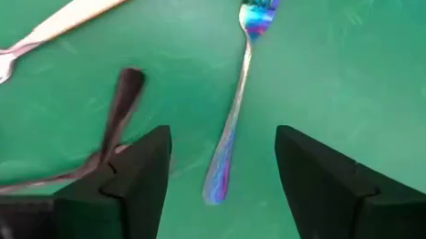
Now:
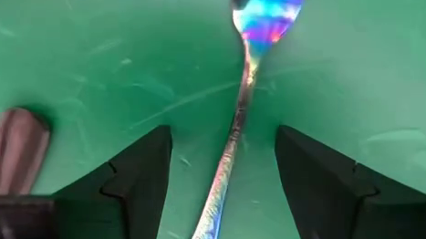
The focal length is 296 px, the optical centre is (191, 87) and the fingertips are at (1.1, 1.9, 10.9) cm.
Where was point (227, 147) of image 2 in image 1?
[238, 92]
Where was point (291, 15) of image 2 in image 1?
[269, 18]
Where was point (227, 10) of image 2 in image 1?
[236, 19]
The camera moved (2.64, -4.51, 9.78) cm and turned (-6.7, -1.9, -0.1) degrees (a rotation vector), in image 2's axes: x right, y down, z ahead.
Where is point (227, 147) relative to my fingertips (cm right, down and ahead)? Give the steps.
Match in image 1: (238, 92)
Lens distortion: small
With the camera's turn undone = (238, 92) rotated by (6.7, 1.9, 0.1) degrees = (248, 57)
Shift in y = 57 - 147 = -90 px
Pixels from centre = 57 - 87 = -30 px
Depth = (focal length · move down - pixels from centre · move ahead) / shift = (296 · (-4.51) - (-30) · 9.78) / (-90) = (-1334.96 - (-293.4)) / (-90) = -1041.56 / (-90) = 11.6 cm
Right of the camera = (x - centre x) · depth / focal length = (227 - 191) · 11.6 / 296 = 1.4 cm
Down from the camera = (y - centre y) · depth / focal length = (147 - 87) · 11.6 / 296 = 2.4 cm
Offset = (right, down, depth) - fingertips = (1.4, 2.4, 11.6) - (1.1, 1.9, 10.9) = (0.3, 0.5, 0.7) cm
Between the fingers? yes
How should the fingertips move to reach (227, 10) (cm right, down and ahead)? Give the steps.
Match in image 1: (236, 19)
Lens distortion: small
With the camera's turn undone = (236, 19) rotated by (6.7, 1.9, 0.1) degrees = (248, -19)
Shift in y = -19 - 10 = -29 px
Pixels from centre = -19 - 87 = -106 px
Depth = (focal length · move down - pixels from centre · move ahead) / shift = (296 · (-4.51) - (-106) · 9.78) / (-29) = (-1334.96 - (-1036.68)) / (-29) = -298.28 / (-29) = 10.3 cm
Right of the camera = (x - centre x) · depth / focal length = (227 - 191) · 10.3 / 296 = 1.3 cm
Down from the camera = (y - centre y) · depth / focal length = (10 - 87) · 10.3 / 296 = -2.7 cm
Offset = (right, down, depth) - fingertips = (1.3, -2.7, 10.3) - (1.1, 1.9, 10.9) = (0.2, -4.6, -0.6) cm
Between the fingers? no
